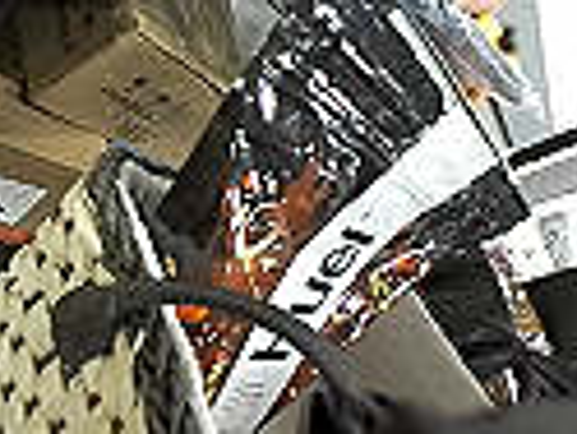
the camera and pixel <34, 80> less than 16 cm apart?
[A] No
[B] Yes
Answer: A
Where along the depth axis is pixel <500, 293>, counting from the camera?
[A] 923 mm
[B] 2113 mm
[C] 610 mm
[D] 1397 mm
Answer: D
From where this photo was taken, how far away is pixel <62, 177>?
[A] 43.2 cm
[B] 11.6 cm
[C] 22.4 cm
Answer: A
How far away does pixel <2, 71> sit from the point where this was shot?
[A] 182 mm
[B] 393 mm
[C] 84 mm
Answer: B
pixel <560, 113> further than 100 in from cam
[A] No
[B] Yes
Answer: A
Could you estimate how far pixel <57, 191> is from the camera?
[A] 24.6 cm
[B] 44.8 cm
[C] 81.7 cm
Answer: B
